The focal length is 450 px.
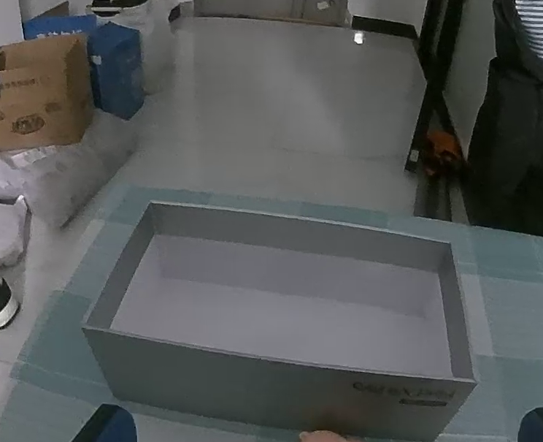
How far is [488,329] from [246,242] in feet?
0.553

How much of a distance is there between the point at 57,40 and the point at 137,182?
0.432m

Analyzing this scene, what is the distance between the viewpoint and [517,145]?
49.2 centimetres

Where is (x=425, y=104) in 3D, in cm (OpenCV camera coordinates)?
(36.6, -29.3, 103.4)

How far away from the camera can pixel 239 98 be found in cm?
149.5

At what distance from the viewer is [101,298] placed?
8.00 inches

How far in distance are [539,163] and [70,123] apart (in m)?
0.954

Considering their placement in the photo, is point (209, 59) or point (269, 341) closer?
point (269, 341)

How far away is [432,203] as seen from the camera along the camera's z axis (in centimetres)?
103.4

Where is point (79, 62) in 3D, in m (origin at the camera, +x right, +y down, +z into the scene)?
(-0.464, -0.389, 0.967)

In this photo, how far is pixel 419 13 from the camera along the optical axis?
7.108 ft

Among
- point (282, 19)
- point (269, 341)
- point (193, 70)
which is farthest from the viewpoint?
point (282, 19)

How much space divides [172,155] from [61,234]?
38.4cm

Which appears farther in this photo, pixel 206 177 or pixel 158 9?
pixel 158 9

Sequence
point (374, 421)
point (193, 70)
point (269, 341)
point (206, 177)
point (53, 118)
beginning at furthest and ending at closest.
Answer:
point (193, 70) > point (206, 177) > point (53, 118) > point (269, 341) > point (374, 421)

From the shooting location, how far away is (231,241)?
268 millimetres

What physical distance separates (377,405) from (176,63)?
1.787 metres

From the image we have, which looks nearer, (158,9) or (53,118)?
(53,118)

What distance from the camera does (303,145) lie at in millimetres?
1268

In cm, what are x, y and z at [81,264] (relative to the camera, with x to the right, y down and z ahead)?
(-13.6, 2.7, 30.0)

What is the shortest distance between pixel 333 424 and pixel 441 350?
0.235 ft

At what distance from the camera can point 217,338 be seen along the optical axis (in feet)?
0.842

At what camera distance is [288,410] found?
20.2 cm
